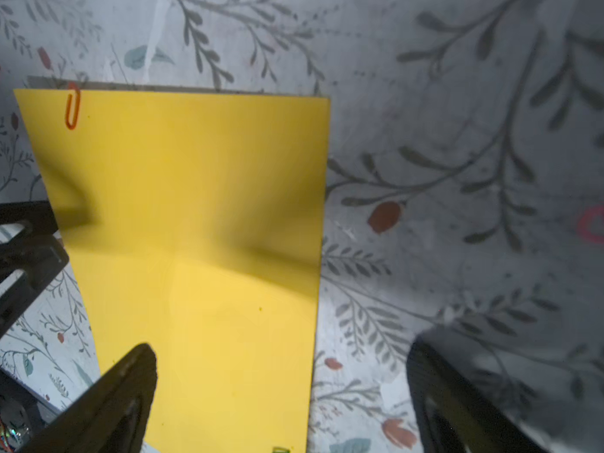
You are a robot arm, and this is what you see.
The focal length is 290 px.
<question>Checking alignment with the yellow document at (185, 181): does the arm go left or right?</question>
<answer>Left.</answer>
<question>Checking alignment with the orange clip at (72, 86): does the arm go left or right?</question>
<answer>Left.</answer>
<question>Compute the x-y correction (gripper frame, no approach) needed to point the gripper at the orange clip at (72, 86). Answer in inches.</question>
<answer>Left: 3.7 in and up: 2.8 in.</answer>
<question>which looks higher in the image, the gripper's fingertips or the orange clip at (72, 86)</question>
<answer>The orange clip at (72, 86).</answer>
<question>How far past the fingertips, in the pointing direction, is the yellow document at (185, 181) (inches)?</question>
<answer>Approximately 1.6 in.</answer>
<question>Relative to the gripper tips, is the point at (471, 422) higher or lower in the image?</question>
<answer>Lower.</answer>
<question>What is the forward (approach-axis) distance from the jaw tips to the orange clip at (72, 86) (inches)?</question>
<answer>Approximately 2.8 in.</answer>
